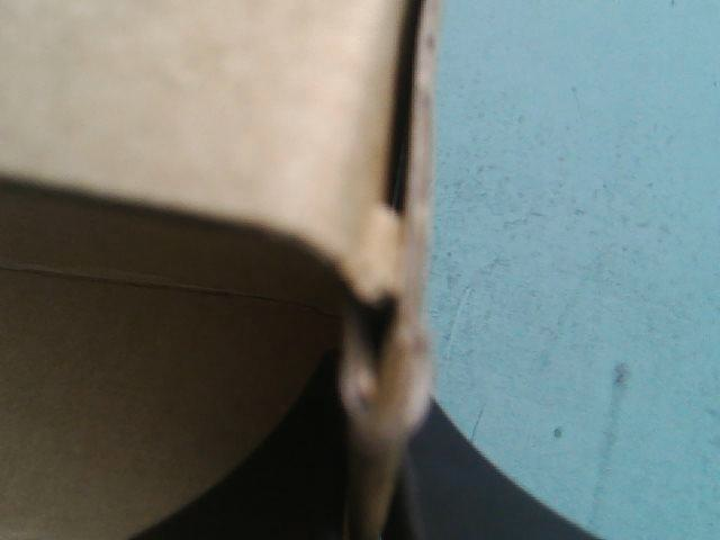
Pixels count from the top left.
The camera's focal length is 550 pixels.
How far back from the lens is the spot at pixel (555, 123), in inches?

11.2 inches

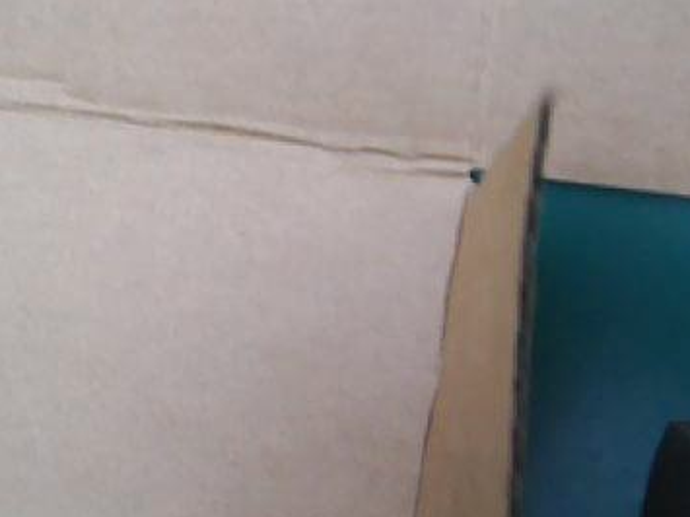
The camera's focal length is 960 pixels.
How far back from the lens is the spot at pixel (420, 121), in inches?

7.3 inches

